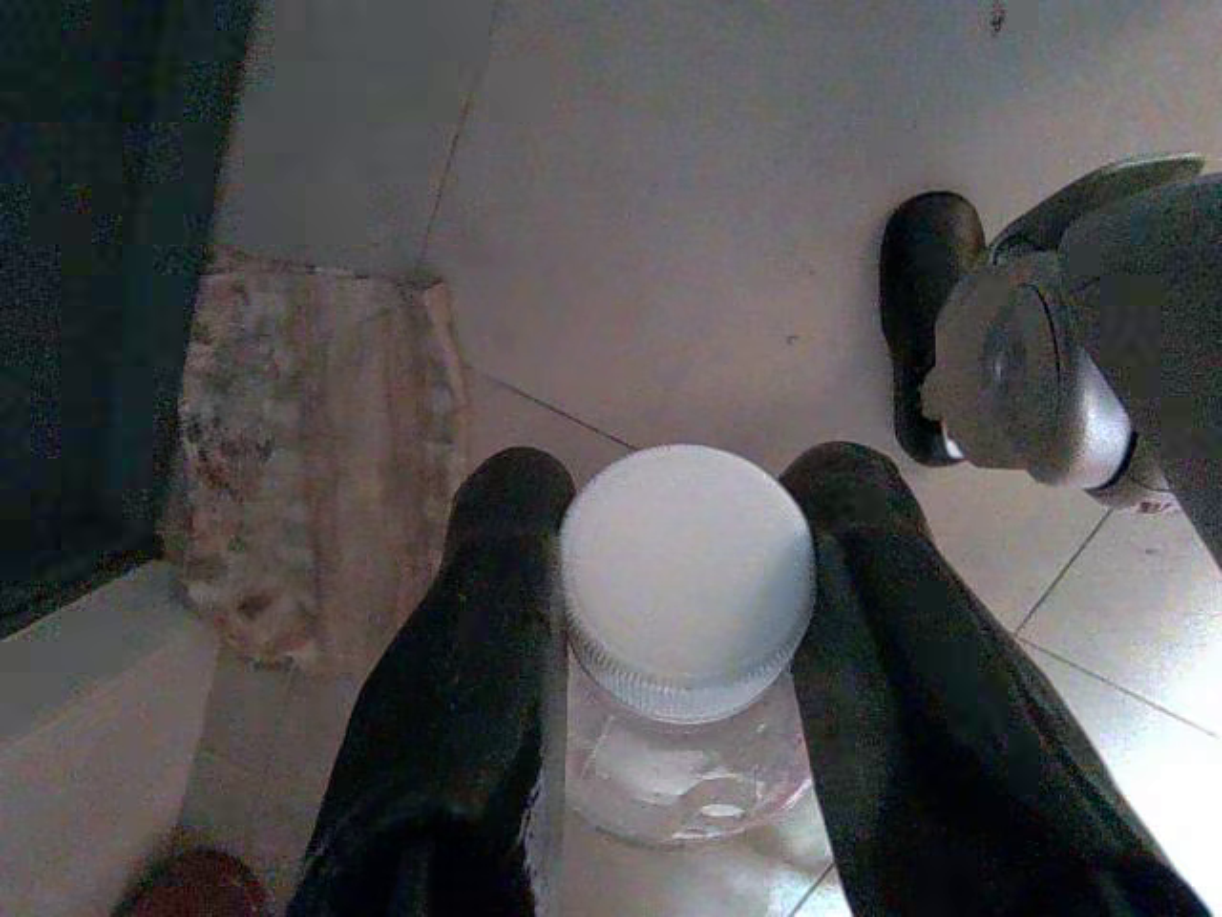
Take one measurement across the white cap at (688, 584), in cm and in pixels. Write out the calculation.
Actual size ≈ 2.9 cm
Edge pixels: (688, 446), (688, 721)
Size in pixels = 721 - 446 = 275 px
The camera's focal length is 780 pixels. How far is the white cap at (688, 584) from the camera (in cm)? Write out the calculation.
Distance = focal length × actual size / size in pixels = 780 × 2.9 / 275 = 8.2 cm
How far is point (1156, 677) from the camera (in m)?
0.615
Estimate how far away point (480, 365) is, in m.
0.674
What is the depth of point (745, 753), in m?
0.093
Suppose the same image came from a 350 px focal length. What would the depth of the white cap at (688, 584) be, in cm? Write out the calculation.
Distance = focal length × actual size / size in pixels = 350 × 2.9 / 275 = 3.7 cm
